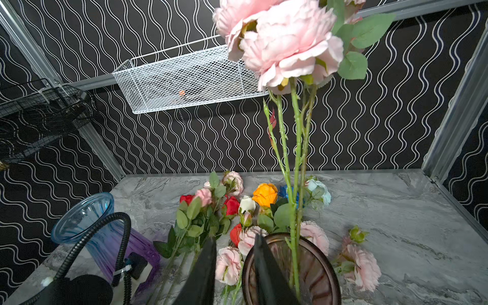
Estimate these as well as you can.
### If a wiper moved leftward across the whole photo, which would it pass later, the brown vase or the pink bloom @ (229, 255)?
The pink bloom

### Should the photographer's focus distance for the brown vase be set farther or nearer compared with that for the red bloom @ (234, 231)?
Nearer

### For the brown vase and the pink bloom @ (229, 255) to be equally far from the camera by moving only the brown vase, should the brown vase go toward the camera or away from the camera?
Away from the camera

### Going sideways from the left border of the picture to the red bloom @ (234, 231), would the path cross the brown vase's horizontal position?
No

